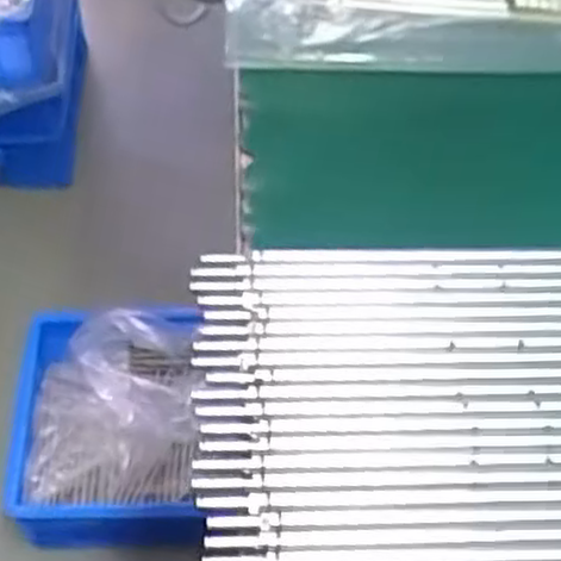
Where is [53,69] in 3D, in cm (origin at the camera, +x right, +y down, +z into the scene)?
(-31.3, -28.0, 126.5)

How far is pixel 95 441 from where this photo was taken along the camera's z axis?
104.6 cm

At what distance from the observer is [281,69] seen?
47.9 cm

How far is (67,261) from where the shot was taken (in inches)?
56.48

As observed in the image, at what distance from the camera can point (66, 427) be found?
1048 mm

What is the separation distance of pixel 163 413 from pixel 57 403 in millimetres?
147

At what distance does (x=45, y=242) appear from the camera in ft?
4.69

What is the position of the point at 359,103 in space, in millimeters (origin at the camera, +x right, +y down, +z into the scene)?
(42, -92, 491)

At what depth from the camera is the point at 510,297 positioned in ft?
1.27

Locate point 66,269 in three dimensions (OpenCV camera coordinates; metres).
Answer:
(-0.348, -0.011, 1.442)

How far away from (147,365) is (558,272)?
2.623 ft

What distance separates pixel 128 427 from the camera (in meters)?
1.04

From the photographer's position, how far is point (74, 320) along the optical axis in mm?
1147

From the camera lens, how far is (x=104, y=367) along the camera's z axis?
107.1cm
